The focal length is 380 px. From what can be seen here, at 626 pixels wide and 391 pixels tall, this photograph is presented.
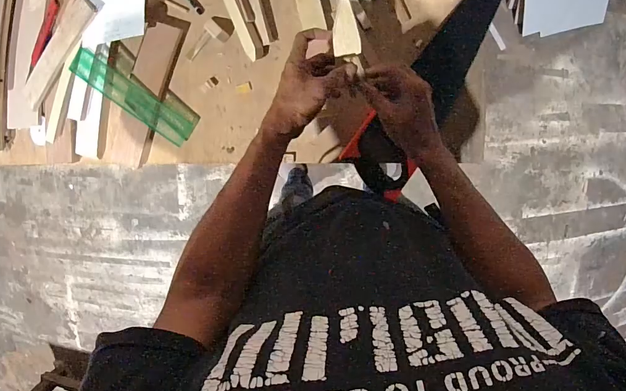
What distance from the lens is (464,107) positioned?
0.580m

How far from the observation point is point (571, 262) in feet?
4.934

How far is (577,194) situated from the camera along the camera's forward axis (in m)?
1.432

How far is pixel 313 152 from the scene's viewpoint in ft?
1.978

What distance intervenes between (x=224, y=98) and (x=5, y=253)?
2.141 meters

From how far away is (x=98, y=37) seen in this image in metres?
0.534

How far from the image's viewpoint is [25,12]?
541 millimetres

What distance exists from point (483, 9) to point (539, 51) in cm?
101.8

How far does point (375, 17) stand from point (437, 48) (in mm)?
115

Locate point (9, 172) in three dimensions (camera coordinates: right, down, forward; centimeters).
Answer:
(-169.8, -8.5, 161.2)

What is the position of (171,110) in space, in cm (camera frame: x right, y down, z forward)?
(-24.0, -14.0, 59.8)

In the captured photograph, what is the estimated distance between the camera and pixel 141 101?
22.71 inches

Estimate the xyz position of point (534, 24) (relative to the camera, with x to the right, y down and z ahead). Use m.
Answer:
(0.872, -0.669, 1.206)

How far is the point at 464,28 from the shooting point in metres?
0.552

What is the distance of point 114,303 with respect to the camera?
167.8cm
